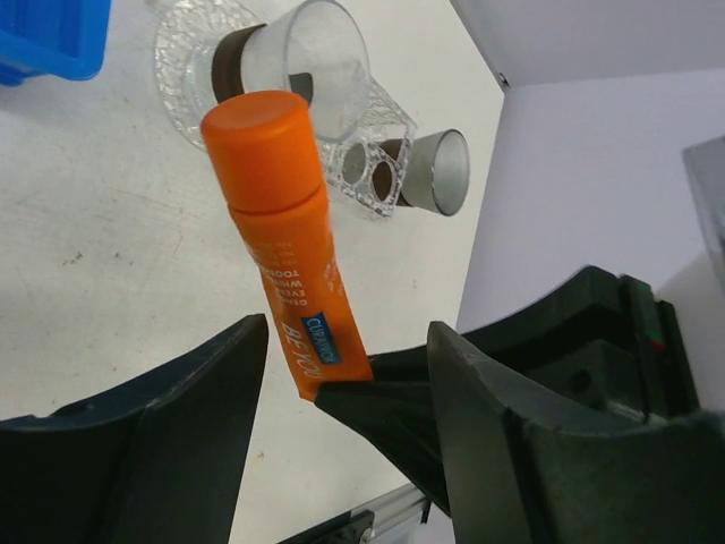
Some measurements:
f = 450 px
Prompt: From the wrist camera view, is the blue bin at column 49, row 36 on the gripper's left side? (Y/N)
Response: Y.

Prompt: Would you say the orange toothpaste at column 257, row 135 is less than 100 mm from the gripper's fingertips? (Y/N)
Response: Y.

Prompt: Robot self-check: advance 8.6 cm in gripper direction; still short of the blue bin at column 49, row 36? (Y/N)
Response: Y.

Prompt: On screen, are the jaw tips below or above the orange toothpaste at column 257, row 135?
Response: Below.

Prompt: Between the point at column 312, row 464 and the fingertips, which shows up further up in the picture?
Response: The fingertips.

